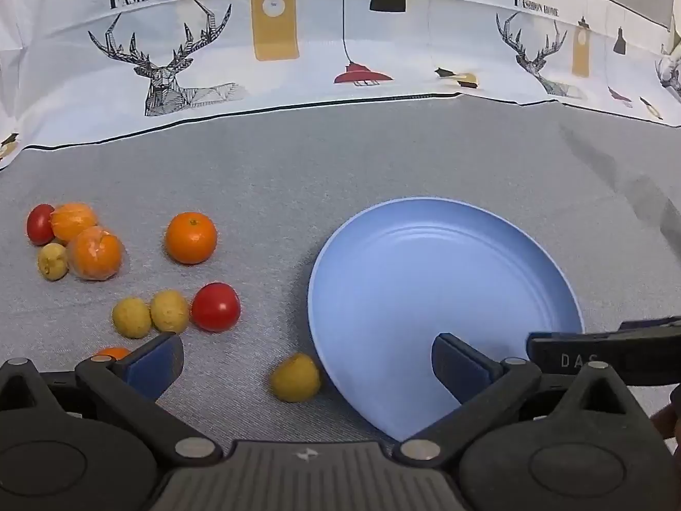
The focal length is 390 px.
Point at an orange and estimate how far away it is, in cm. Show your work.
Location: (190, 235)
Endpoints: (191, 212), (191, 264)
Size in the image = 264 - 212 = 52 px
Physical size ≈ 3.8 cm
Depth = focal length · physical size / size in the image = 390 · 3.8 / 52 = 28.5 cm
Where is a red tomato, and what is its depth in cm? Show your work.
Location: (215, 307)
Endpoints: (215, 283), (215, 331)
Size in the image = 331 - 283 = 48 px
Physical size ≈ 3.1 cm
Depth = focal length · physical size / size in the image = 390 · 3.1 / 48 = 25.2 cm
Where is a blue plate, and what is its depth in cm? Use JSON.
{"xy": [407, 272], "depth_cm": 26.6}
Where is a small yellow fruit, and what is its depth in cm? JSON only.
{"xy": [295, 379], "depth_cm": 20.4}
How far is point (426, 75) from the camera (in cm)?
49.1
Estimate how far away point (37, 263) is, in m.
0.258
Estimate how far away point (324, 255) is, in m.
0.250
